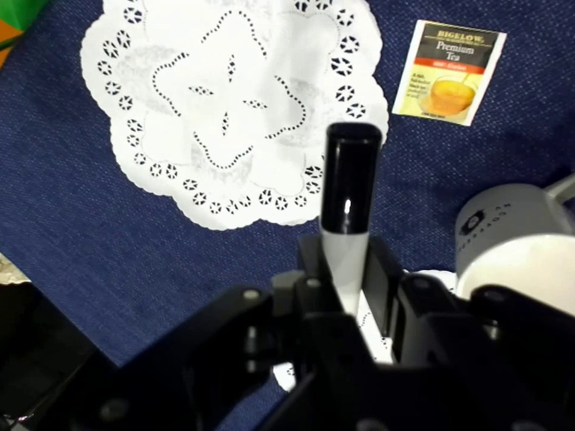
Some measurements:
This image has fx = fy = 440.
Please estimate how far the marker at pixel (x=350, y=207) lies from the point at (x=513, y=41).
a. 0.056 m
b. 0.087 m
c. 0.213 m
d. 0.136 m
c.
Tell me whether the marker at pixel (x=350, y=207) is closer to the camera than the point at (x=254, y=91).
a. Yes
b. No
a.
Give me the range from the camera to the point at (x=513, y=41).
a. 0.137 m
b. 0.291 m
b.
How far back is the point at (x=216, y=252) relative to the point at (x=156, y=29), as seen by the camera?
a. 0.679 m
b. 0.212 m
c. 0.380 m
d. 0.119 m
d.
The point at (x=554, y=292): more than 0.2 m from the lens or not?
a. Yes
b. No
a.
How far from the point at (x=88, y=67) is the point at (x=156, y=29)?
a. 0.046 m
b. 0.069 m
b.
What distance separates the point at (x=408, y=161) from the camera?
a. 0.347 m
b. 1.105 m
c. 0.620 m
a.
